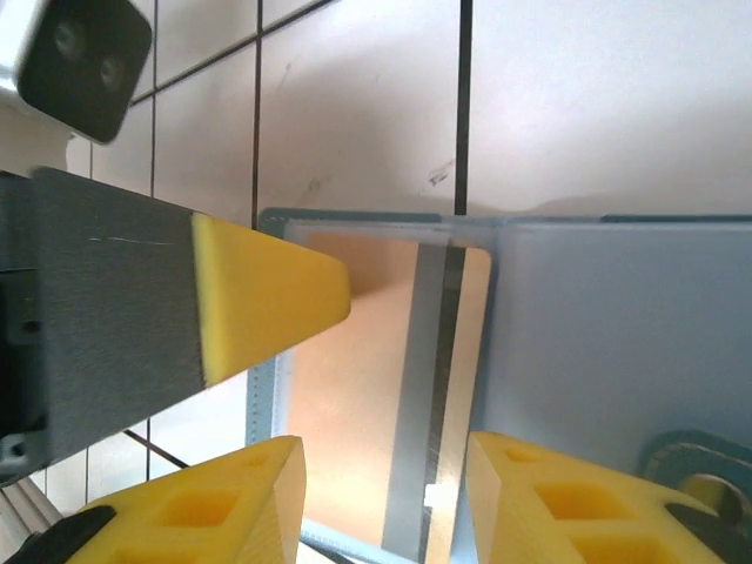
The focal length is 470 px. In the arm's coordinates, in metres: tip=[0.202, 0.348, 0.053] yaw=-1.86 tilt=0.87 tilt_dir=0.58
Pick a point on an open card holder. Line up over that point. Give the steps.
Open card holder: pixel (611, 329)
Where the gripper would land: (483, 422)
Error right in the picture: about 0.030 m
Error up in the picture: about 0.025 m
Picture right, in the arm's axes = (cos(yaw), sin(yaw)) = (cos(-1.86), sin(-1.86)) = (-0.285, -0.958)
Picture up, in the arm's axes = (-sin(yaw), cos(yaw)) = (0.958, -0.285)
Move = error right * picture right + error up * picture up = 0.030 * (-0.285, -0.958) + 0.025 * (0.958, -0.285) = (0.015, -0.036) m
New position = tip + move = (0.202, 0.348) + (0.015, -0.036) = (0.217, 0.312) m
Length of the move = sqrt(0.015^2 + (-0.036)^2) = 0.039 m
Already lined up (within 0.02 m)? 0.039 >= 0.02, so no
